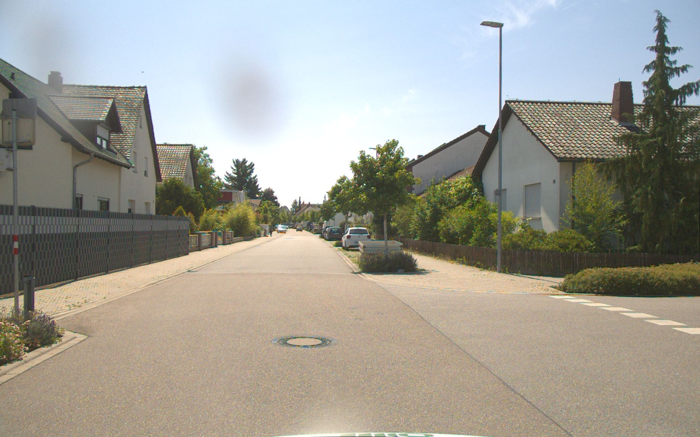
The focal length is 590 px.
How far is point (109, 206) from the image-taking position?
29011 millimetres

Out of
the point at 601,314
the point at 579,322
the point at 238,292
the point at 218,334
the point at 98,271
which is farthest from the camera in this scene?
the point at 98,271

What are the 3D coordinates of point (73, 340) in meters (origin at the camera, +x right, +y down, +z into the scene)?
(-3.95, 1.67, 8.24)

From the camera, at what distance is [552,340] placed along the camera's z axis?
831 cm

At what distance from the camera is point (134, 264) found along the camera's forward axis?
69.8 ft

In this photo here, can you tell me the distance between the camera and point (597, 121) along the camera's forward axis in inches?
980

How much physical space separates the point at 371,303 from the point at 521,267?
887 centimetres

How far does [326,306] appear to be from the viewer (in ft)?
37.3

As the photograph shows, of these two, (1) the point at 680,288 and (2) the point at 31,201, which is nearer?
(1) the point at 680,288

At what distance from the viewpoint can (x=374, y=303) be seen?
11886 millimetres

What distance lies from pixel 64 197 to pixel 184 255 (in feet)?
24.2

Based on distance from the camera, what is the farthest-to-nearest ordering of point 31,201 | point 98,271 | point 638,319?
point 31,201 > point 98,271 > point 638,319

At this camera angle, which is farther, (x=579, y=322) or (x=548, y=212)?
(x=548, y=212)

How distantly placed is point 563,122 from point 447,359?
19.8 meters

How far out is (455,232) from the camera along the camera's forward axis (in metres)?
27.0

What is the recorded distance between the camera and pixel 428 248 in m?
30.9

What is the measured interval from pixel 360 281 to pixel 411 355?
35.5 ft

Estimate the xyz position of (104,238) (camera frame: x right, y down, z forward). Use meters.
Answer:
(-7.82, 0.71, 18.35)

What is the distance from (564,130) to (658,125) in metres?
4.42

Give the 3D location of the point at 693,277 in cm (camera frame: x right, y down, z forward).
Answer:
(846, 150, 1472)

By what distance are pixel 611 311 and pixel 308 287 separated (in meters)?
7.24

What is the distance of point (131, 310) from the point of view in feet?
36.9

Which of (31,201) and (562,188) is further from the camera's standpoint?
(31,201)
